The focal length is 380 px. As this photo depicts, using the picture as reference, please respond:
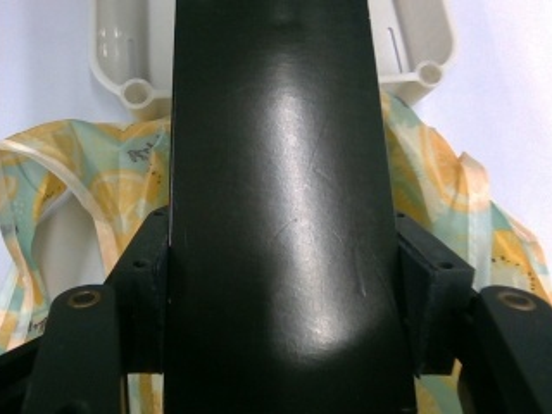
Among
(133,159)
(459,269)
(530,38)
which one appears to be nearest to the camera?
(459,269)

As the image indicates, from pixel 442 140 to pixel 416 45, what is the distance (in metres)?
0.12

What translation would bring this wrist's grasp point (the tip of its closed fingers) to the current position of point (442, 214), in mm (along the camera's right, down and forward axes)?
(65, -3, 37)

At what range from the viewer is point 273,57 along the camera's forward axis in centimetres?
9.5

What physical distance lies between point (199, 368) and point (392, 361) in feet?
0.13

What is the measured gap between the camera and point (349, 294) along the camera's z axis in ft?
0.27

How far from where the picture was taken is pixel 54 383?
0.05m

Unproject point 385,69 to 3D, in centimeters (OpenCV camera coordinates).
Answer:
(7.2, -9.1, 25.6)

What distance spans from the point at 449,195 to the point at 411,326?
0.08 m

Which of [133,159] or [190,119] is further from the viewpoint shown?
[133,159]

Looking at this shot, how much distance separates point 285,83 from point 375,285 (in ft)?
0.17

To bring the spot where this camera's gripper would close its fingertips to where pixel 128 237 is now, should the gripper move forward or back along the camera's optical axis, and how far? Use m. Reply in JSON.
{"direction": "forward", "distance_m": 0.061}

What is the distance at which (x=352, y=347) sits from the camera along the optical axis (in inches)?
3.15

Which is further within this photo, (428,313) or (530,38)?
(530,38)

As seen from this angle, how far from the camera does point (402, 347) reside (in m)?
0.08

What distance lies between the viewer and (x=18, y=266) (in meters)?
0.17

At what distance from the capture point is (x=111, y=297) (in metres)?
0.07

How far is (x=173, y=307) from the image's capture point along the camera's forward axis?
0.08 meters

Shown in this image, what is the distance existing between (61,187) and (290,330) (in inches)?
6.24

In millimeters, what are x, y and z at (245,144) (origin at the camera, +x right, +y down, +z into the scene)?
(-7, -15, 89)

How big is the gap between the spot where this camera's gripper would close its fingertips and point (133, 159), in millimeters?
100

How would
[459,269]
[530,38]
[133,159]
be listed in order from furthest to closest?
1. [530,38]
2. [133,159]
3. [459,269]

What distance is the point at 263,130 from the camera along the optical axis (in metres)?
0.09

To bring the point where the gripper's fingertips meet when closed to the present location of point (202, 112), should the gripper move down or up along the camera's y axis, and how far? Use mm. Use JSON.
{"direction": "up", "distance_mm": 29}

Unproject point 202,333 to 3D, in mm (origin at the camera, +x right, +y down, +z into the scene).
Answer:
(-16, 27, 78)

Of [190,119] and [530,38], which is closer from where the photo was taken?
[190,119]

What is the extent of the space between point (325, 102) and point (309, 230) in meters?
0.03
